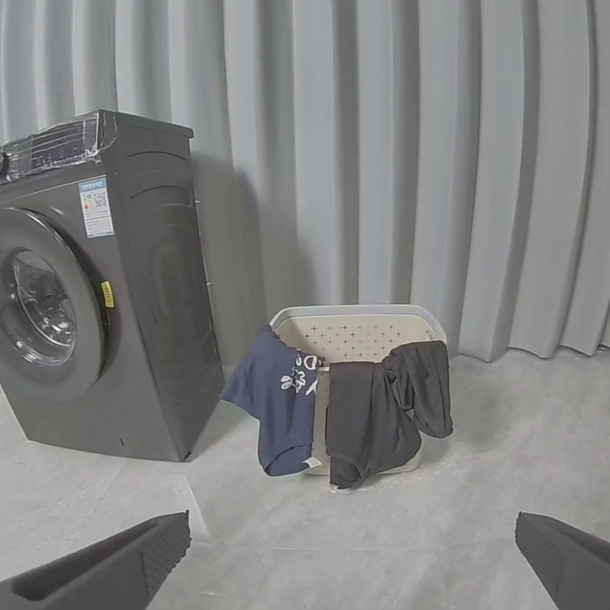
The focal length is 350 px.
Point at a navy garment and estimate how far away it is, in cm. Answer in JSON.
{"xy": [272, 385], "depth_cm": 66.8}
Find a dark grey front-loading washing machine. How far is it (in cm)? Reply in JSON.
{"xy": [74, 223], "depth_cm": 57.9}
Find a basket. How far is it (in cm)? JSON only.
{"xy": [331, 331], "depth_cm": 92.3}
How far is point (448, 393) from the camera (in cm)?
65.7
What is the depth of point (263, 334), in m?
0.740
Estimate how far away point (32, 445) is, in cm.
88.3
